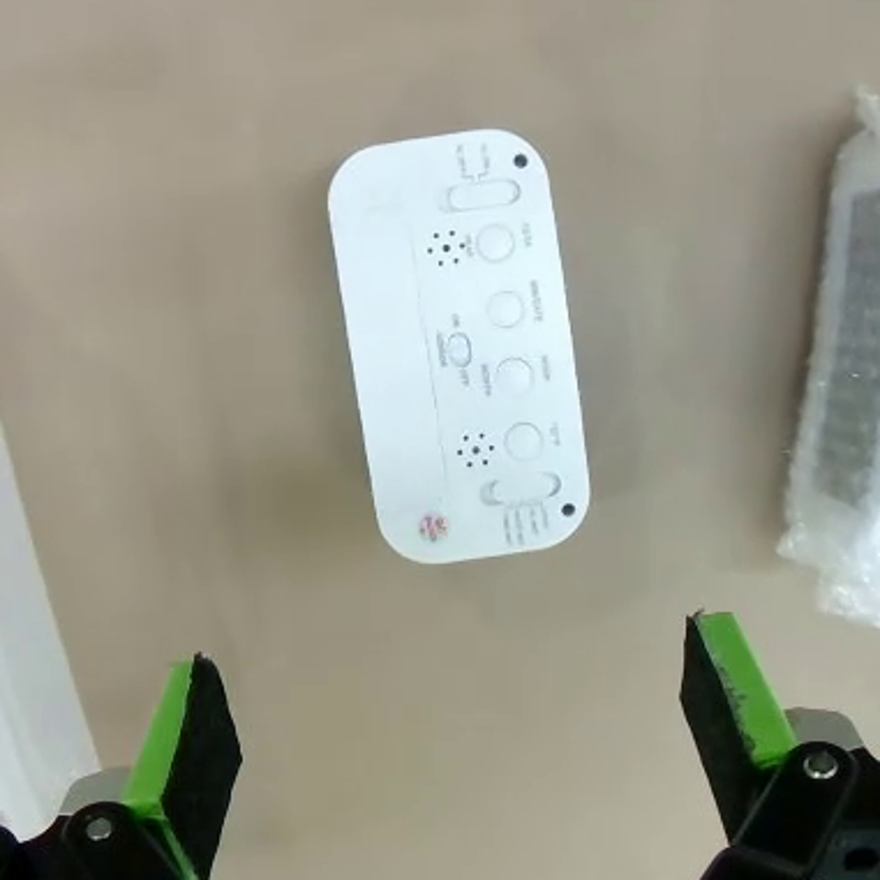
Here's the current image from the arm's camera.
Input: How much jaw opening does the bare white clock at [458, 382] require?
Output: 6.9 cm
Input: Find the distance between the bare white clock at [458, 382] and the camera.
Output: 26.0 cm
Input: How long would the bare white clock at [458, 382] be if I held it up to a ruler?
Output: 13.5 cm
